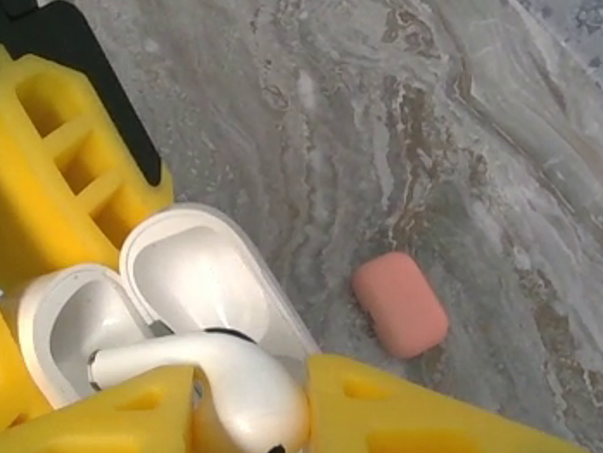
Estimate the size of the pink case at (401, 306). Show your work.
True size ~ 5.8 cm
Endpoints: (375, 259), (426, 349)
Size in pixels = sqrt((426 - 375)**2 + (349 - 259)**2) = 103 px
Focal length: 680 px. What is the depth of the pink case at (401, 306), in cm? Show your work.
Depth = focal length * true size / size in pixels = 680 * 5.8 / 103 = 38.3 cm
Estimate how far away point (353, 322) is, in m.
0.401
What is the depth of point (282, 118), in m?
0.465
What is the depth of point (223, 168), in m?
0.432
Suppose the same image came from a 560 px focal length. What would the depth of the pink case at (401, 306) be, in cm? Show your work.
Depth = focal length * true size / size in pixels = 560 * 5.8 / 103 = 31.5 cm
